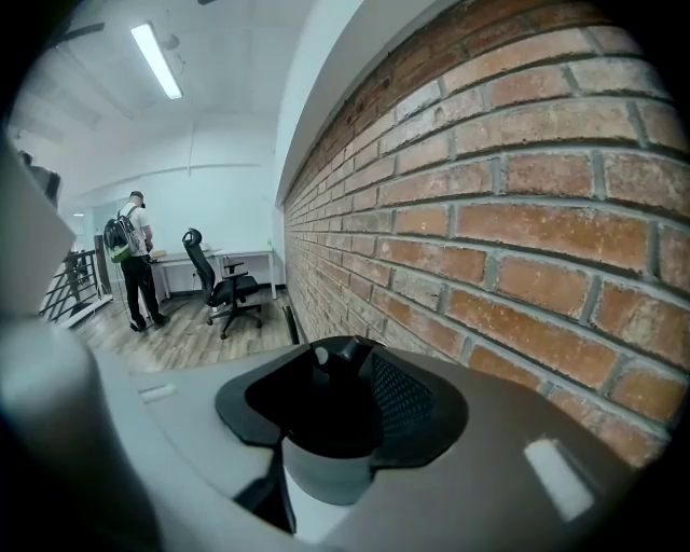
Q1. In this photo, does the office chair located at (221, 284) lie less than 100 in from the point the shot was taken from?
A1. yes

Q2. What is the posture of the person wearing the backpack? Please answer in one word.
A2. Standing

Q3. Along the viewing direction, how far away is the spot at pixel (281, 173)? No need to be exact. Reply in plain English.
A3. Roughly 40 in.

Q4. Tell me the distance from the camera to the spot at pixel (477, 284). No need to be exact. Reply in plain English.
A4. 7 in from the camera.

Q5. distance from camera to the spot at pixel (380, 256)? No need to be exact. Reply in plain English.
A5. 14 in, roughly.

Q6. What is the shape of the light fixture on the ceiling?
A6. Long, narrow rectangle

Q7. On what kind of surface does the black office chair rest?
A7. The black office chair rests on a floor with a wood-plank appearance.

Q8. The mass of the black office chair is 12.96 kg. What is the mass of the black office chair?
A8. The black office chair has a mass of 12.96 kg.

